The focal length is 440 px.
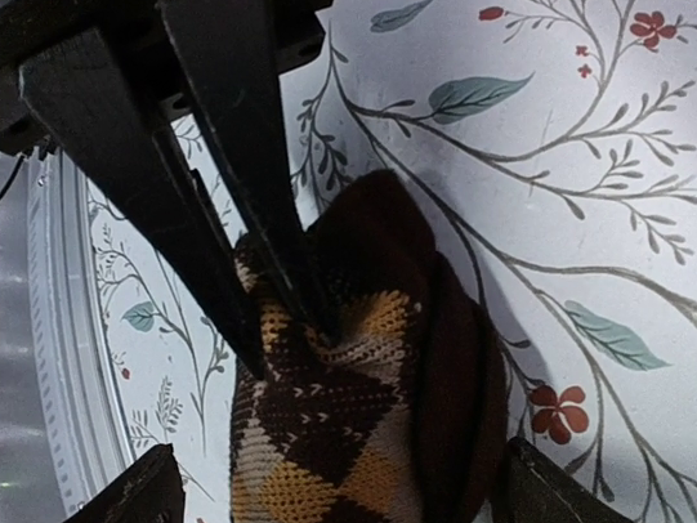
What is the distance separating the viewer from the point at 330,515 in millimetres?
74

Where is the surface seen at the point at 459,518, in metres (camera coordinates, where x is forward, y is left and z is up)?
(0.083, -0.025, -0.056)

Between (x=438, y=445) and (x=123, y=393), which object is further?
(x=123, y=393)

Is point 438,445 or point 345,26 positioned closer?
point 438,445

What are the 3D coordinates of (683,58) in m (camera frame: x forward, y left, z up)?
(0.083, -0.088, 0.051)

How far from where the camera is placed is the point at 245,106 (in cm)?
7.0

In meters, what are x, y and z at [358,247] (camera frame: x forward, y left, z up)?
(0.103, -0.002, 0.003)

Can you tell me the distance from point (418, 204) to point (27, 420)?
369 millimetres

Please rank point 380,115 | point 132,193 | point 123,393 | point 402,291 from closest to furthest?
point 132,193 → point 402,291 → point 380,115 → point 123,393

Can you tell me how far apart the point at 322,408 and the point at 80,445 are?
0.761 ft

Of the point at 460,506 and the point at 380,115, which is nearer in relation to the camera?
the point at 460,506

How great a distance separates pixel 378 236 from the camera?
0.345 feet

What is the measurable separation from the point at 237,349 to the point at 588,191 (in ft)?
0.292

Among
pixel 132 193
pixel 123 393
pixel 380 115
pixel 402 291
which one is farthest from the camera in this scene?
pixel 123 393

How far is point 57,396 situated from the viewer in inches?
9.77

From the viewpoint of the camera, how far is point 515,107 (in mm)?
109

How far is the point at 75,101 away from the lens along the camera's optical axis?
0.061m

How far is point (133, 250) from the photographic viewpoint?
0.683 ft

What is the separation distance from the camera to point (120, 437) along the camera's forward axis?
19.6cm

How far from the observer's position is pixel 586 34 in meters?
0.099

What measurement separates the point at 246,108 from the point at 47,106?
36mm

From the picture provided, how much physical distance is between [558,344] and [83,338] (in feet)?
0.837

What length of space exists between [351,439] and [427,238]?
0.055 m
